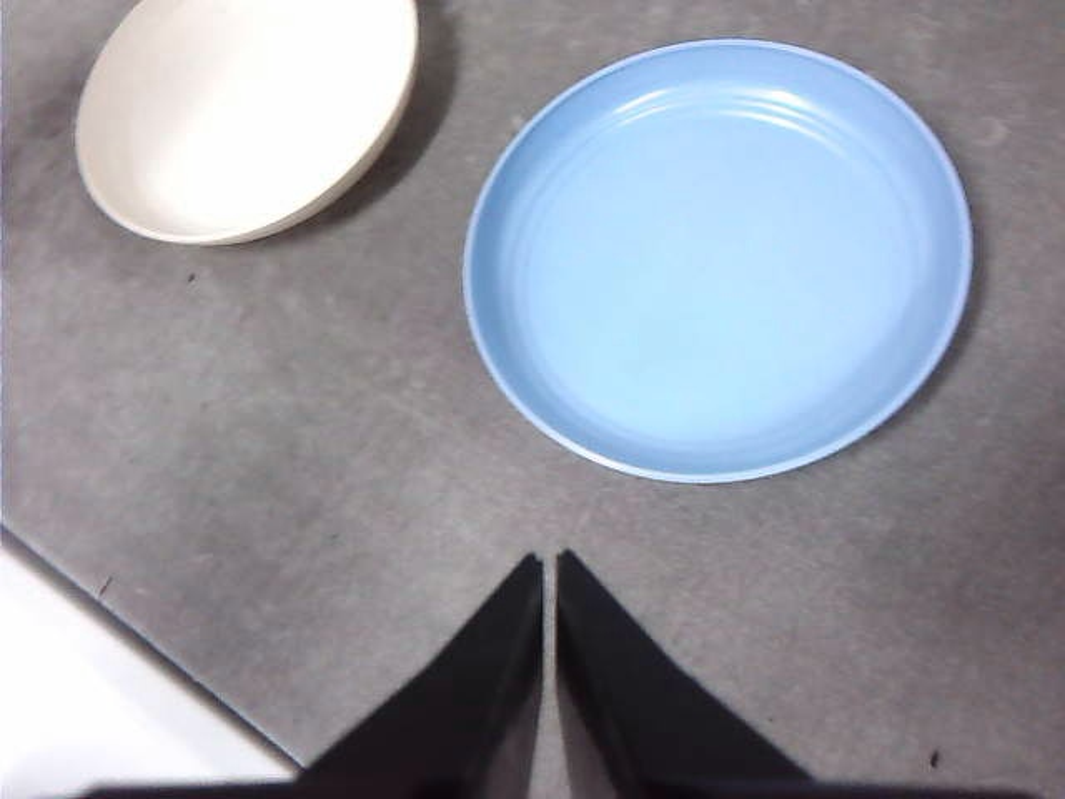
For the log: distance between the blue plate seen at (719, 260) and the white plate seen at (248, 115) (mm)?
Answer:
272 mm.
